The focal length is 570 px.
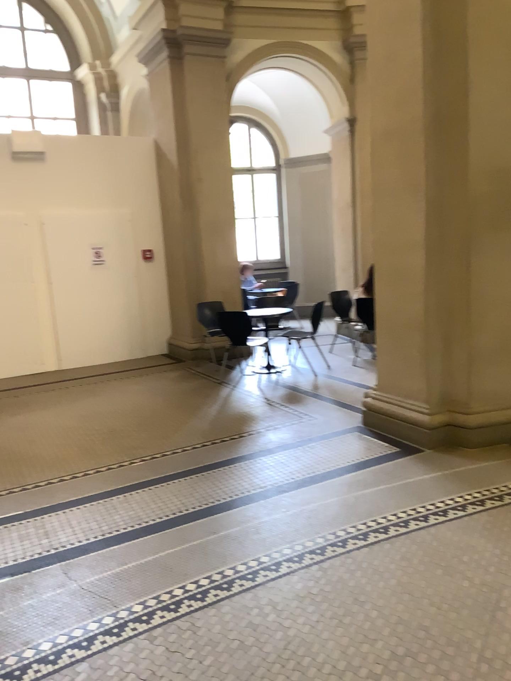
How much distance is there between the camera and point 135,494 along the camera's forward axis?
349 cm

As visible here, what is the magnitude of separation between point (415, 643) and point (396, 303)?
2551mm

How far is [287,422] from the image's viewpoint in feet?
15.5

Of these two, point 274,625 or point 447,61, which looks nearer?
point 274,625

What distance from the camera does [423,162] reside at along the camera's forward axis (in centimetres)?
382

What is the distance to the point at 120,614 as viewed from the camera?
233 cm

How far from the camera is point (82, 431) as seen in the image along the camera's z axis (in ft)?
15.8

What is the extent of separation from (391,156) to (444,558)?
266 cm

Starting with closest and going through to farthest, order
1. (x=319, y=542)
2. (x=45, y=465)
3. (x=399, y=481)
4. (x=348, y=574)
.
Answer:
(x=348, y=574) → (x=319, y=542) → (x=399, y=481) → (x=45, y=465)

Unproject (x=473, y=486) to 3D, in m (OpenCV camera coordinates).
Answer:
(1.26, 0.86, 3.30)

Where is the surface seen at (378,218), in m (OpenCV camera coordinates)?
(0.89, -0.89, 4.19)

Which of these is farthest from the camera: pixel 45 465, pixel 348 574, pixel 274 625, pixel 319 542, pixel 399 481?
pixel 45 465

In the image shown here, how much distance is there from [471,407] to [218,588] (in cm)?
231

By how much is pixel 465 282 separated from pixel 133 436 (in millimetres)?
2793

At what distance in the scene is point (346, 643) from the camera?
6.80ft

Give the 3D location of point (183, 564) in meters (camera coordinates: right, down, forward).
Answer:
(-0.34, 1.06, 2.68)

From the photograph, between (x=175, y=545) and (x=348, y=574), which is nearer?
(x=348, y=574)

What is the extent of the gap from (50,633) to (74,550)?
63 centimetres

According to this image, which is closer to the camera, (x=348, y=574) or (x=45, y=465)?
(x=348, y=574)

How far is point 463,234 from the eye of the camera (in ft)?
12.5

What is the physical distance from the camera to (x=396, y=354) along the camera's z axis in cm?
425

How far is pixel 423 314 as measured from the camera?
3941 millimetres

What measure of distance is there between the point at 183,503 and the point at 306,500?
718 millimetres
